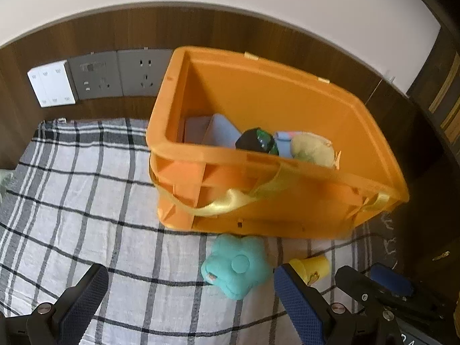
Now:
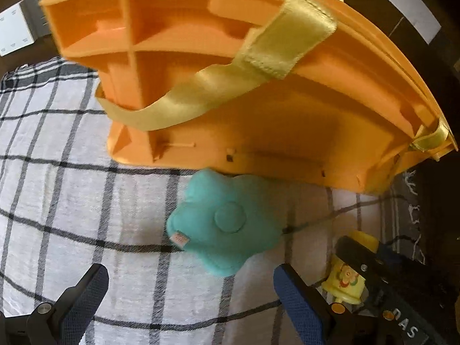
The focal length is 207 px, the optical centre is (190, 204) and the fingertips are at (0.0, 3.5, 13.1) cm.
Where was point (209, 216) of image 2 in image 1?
[228, 263]
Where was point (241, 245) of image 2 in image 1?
[247, 280]
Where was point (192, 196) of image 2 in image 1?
[217, 251]
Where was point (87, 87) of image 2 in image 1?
[130, 159]
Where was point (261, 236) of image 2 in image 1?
[260, 274]
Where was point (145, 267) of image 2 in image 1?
[185, 295]
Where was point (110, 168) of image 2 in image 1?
[159, 230]
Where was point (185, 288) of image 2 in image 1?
[211, 308]
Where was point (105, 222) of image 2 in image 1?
[157, 266]
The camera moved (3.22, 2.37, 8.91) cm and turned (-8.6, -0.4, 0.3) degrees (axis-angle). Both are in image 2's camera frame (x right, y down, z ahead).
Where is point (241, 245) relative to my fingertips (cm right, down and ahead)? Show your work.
Match in image 1: (247, 280)
Lens distortion: small
Corrected for the turn = (247, 280) rotated by (8.6, 0.4, -0.3) degrees = (246, 246)
Shift in x = 246 - 241 = 5 px, too small to triangulate
Estimated depth: about 13.5 cm
Right of the camera = (x - centre x) * depth / focal length = (241 - 190) * 13.5 / 207 = 3.3 cm
Down from the camera = (y - centre y) * depth / focal length = (245 - 204) * 13.5 / 207 = 2.7 cm
From the fingertips = (right, down, depth) - fingertips = (3.3, 2.7, 13.5) - (0.0, 3.5, 13.1) = (3.3, -0.8, 0.4) cm
Between the fingers? maybe
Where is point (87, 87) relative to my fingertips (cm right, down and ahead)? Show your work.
Match in image 1: (130, 159)
Lens distortion: too large to triangulate
Estimated depth: about 17.9 cm
Right of the camera: about -11.4 cm
Down from the camera: about -12.9 cm
From the fingertips = (right, down, depth) - fingertips = (-11.4, -12.9, 17.9) - (0.0, 3.5, 13.1) = (-11.4, -16.4, 4.8) cm
Between the fingers? no
